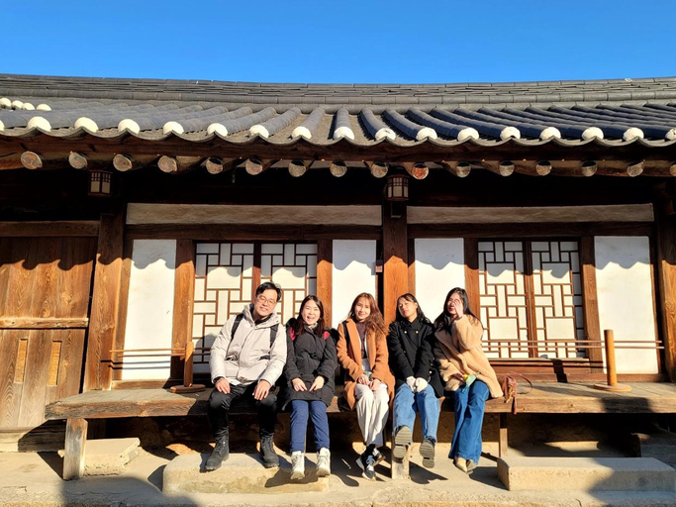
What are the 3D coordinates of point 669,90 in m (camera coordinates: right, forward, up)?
(5.52, 7.45, 2.71)

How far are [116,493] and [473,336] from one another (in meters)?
3.46

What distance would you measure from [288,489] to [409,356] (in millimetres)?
1587

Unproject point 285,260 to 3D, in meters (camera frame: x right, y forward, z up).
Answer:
(-0.63, 5.62, -0.09)

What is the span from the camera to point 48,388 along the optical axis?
5449 mm

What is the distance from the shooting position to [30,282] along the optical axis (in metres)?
5.61

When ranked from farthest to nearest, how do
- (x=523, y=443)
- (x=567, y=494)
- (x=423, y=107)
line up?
(x=423, y=107) > (x=523, y=443) > (x=567, y=494)

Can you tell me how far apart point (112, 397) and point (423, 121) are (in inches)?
200

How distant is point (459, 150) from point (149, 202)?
3.67 meters

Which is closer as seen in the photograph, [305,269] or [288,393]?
[288,393]

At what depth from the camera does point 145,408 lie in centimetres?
452

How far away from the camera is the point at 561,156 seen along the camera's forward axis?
13.9ft

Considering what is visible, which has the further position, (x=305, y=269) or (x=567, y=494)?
(x=305, y=269)

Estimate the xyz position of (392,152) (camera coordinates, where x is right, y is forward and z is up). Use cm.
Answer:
(52, 434, 95)

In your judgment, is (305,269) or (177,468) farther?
(305,269)

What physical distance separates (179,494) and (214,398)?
0.80 metres

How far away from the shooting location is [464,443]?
4086 mm

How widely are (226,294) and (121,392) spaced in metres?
1.51

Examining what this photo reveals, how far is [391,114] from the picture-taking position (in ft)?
23.4

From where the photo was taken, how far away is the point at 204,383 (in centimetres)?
532

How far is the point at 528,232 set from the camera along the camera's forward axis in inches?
215

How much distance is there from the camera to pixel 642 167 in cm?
423

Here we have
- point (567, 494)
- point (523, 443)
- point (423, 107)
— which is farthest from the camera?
point (423, 107)
